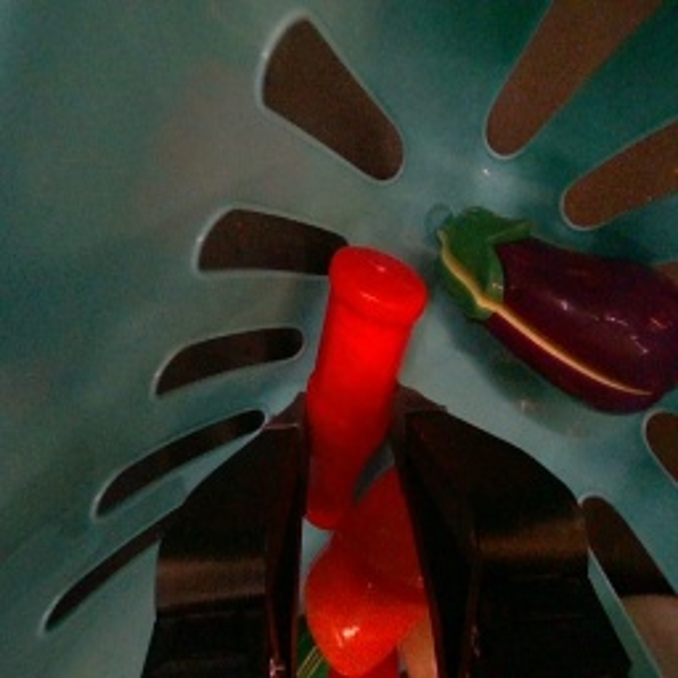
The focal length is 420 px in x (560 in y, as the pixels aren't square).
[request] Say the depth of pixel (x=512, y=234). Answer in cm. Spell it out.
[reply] thirteen centimetres
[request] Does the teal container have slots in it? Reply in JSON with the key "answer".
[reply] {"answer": "yes"}
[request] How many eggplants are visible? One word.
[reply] One
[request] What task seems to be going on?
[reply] Gripping a red object in a basket
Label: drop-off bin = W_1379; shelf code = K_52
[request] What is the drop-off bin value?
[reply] The drop-off bin value is W_1379.
